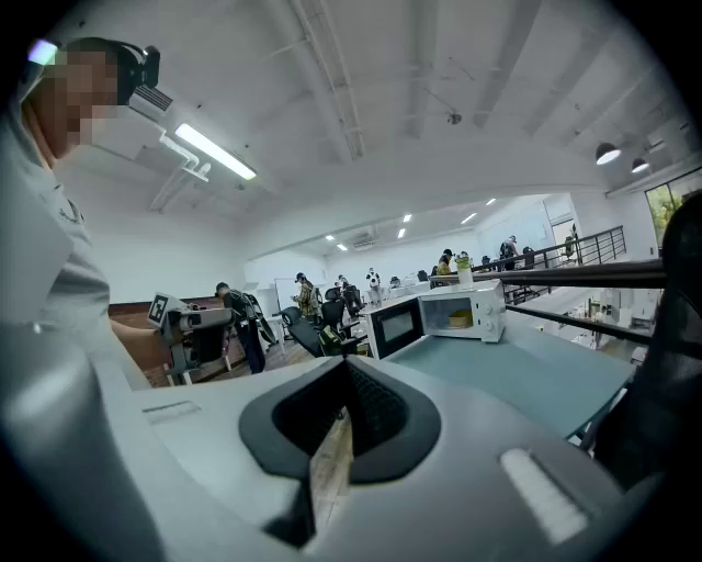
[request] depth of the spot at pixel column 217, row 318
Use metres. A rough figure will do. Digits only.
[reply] 0.25
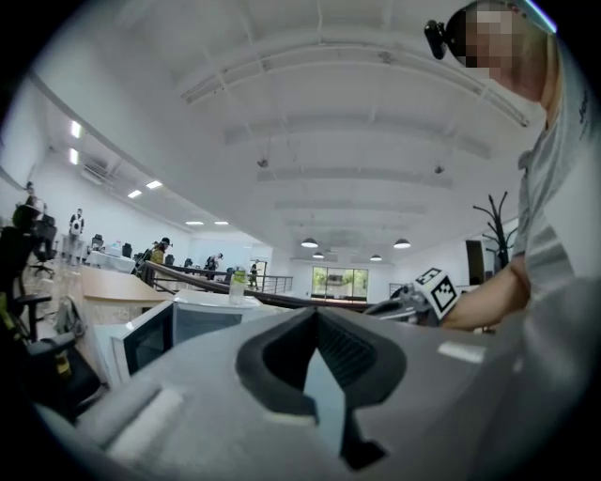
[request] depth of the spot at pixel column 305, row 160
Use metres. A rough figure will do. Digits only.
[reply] 3.15
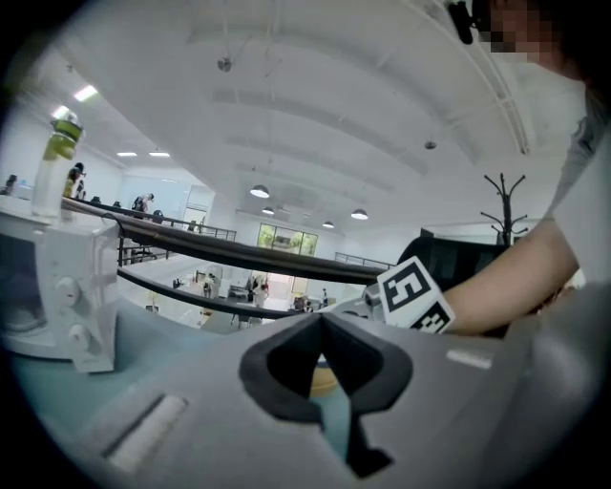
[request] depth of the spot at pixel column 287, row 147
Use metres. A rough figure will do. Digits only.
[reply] 3.54
